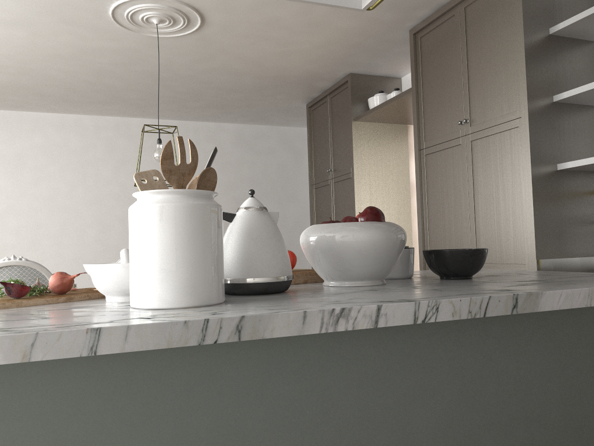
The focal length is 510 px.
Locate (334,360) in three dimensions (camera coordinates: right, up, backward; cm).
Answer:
(7, -25, -92)

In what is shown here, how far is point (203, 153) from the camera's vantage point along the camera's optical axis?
619 centimetres

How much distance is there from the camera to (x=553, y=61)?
2803 millimetres

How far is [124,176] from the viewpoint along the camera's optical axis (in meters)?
5.84

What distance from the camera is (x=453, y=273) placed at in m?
1.36

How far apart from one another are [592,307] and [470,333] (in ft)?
1.11

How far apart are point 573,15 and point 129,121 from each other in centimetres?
460

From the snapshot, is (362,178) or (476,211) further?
(362,178)

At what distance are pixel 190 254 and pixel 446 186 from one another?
9.12 feet

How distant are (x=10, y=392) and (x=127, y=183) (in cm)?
538

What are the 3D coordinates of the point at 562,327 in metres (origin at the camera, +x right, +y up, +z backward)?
(0.58, -0.23, -1.12)

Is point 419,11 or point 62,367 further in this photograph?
point 419,11

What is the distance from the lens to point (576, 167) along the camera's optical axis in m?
2.69

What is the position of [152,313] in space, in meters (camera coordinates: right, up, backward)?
(-0.23, -0.15, -0.84)

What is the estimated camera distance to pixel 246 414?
86 centimetres

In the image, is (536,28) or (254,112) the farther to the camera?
(254,112)

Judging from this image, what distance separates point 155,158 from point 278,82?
74.3 inches

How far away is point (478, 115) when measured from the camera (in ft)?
10.2

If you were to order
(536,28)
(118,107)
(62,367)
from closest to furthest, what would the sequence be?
(62,367) < (536,28) < (118,107)

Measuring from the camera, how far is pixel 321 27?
3647 mm

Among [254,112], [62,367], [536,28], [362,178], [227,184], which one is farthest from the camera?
[227,184]

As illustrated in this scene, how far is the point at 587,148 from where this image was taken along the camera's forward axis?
2.86m

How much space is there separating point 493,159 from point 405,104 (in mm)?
1269
